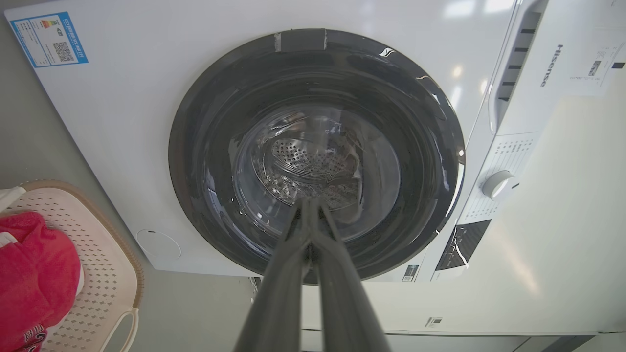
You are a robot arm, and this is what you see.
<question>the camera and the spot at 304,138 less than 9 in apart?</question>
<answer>no</answer>
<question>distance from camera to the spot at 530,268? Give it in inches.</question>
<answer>I'd estimate 28.0 in.</answer>
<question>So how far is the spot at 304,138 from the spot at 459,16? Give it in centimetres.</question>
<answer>Around 26.3 cm.</answer>
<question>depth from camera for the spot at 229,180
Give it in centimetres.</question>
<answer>It's 41.6 cm away.</answer>
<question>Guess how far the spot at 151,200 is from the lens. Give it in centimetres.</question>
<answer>I'd estimate 46.7 cm.</answer>
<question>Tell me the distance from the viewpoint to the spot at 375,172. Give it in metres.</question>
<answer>Close to 0.414 m.</answer>
